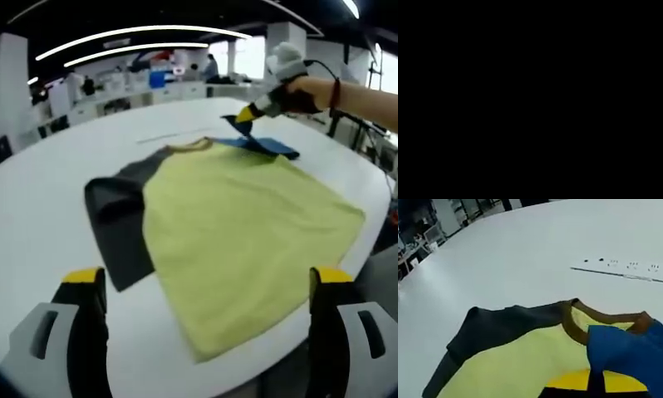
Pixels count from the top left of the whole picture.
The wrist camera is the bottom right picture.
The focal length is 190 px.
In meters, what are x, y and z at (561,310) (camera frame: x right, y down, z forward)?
(0.049, 0.020, 0.301)

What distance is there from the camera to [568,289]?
13.57 inches

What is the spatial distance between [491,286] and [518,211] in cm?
86.5

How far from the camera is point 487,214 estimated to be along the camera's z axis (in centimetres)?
533.3

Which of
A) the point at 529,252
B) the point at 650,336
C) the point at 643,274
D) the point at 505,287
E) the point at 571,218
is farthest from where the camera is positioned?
the point at 571,218

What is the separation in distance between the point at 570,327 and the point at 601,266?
165 millimetres

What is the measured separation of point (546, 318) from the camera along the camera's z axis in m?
0.305

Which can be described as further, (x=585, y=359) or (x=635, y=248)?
(x=635, y=248)

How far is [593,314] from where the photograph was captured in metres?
0.265

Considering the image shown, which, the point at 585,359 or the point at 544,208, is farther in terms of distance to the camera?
the point at 544,208

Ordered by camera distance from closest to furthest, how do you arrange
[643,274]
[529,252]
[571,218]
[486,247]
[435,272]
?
[643,274] < [529,252] < [571,218] < [486,247] < [435,272]

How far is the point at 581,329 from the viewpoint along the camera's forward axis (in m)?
0.248

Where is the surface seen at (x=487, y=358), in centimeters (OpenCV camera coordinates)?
(-7.4, 9.4, 28.7)

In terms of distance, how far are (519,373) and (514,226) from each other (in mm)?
760

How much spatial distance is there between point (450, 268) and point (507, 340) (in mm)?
614

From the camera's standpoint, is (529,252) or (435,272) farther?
(435,272)

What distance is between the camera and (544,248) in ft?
1.721

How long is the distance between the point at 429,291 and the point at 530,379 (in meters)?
0.657

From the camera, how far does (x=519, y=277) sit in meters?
0.455

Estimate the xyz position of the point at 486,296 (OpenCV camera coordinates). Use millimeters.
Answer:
(-110, -4, 455)

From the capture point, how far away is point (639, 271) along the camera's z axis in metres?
0.295

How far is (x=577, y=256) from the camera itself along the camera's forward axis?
16.57 inches

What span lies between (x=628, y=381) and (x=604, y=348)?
0.091 feet
